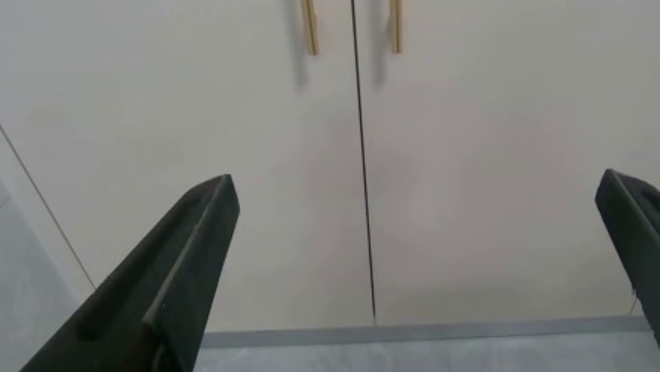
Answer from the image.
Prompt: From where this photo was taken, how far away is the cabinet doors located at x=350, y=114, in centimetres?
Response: 53.9 centimetres

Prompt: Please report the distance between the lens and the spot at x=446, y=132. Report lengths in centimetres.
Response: 54.4 centimetres

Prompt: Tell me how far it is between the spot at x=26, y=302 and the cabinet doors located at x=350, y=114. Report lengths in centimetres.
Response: 47.2 centimetres

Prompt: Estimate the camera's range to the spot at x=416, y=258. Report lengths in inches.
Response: 26.0 inches

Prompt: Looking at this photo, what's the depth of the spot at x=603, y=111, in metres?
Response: 0.513 metres

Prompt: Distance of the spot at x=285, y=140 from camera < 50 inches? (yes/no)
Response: yes

